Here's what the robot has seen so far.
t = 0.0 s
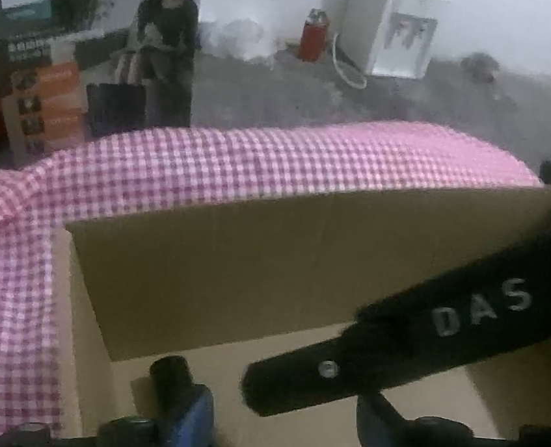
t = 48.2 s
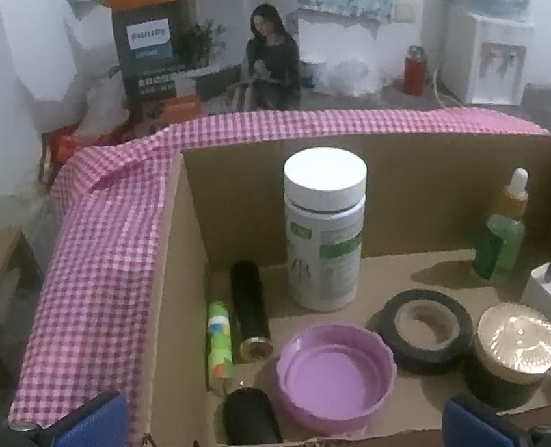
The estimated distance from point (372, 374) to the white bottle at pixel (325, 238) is 3.6 inches.
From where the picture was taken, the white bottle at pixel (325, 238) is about 11.9 inches away.
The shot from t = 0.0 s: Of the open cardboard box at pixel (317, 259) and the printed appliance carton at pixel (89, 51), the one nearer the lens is the open cardboard box.
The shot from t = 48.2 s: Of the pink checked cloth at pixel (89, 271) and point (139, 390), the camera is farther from the pink checked cloth at pixel (89, 271).
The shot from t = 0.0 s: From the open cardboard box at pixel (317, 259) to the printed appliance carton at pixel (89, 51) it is 33.4 inches.
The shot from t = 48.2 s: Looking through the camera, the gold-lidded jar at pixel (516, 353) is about 10.2 inches away.
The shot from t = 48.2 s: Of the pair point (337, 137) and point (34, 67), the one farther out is point (34, 67).
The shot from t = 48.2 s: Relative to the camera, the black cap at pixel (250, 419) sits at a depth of 10.2 inches.
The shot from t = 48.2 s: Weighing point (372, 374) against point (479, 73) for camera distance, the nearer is point (372, 374).
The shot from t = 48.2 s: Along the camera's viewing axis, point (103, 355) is 12.6 inches out.
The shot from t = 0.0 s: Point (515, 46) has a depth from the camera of 75.0 inches.
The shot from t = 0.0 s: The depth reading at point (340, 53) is 66.8 inches.
